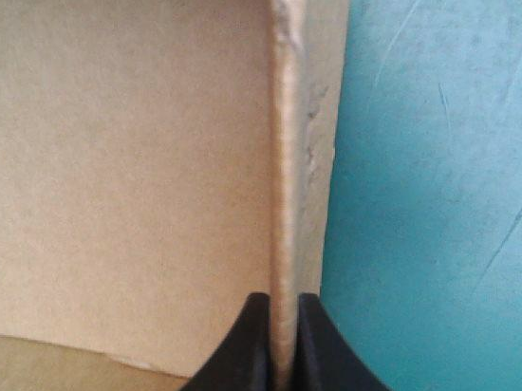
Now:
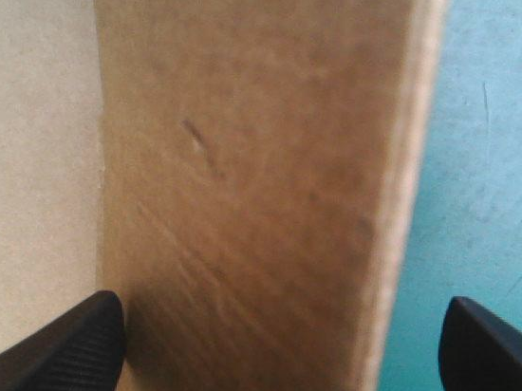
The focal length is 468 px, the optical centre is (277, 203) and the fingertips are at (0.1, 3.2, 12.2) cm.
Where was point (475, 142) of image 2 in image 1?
[438, 134]
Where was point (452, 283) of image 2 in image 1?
[434, 260]
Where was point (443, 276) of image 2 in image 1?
[426, 254]
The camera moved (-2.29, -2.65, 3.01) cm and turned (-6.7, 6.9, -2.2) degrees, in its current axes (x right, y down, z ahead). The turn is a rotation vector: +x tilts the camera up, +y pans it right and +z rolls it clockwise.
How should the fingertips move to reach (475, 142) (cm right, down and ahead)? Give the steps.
In image 1: (438, 134)
Lens distortion: small
Without the rotation = (438, 134) rotated by (6.7, -6.9, 2.2) degrees = (384, 85)
Disparity in x = 384 - 475 = -91 px
Pixels from centre = 384 - 277 = 107 px
Depth = (focal length × move right - pixels from centre × move ahead) / disparity = (468 × (-2.29) - 107 × 3.01) / (-91) = (-1071.72 - 322.07) / (-91) = -1393.79 / (-91) = 15.3 cm
Right of the camera = (x - centre x) × depth / focal length = (475 - 277) × 15.3 / 468 = 6.5 cm
Down from the camera = (y - centre y) × depth / focal length = (142 - 203) × 15.3 / 468 = -2.0 cm
From the fingertips = (right, down, depth) - fingertips = (6.5, -2.0, 15.3) - (0.1, 3.2, 12.2) = (6.4, -5.2, 3.1) cm
Is that point where the fingertips would close? no
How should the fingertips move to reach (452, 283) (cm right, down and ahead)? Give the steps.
In image 1: (434, 260)
Lens distortion: small
Without the rotation = (434, 260) rotated by (6.7, -6.9, 2.2) degrees = (371, 209)
Disparity in x = 371 - 452 = -81 px
Pixels from centre = 371 - 277 = 94 px
Depth = (focal length × move right - pixels from centre × move ahead) / disparity = (468 × (-2.29) - 94 × 3.01) / (-81) = (-1071.72 - 282.94) / (-81) = -1354.66 / (-81) = 16.7 cm
Right of the camera = (x - centre x) × depth / focal length = (452 - 277) × 16.7 / 468 = 6.2 cm
Down from the camera = (y - centre y) × depth / focal length = (283 - 203) × 16.7 / 468 = 2.9 cm
From the fingertips = (right, down, depth) - fingertips = (6.2, 2.9, 16.7) - (0.1, 3.2, 12.2) = (6.1, -0.3, 4.5) cm
Is that point where the fingertips would close? no
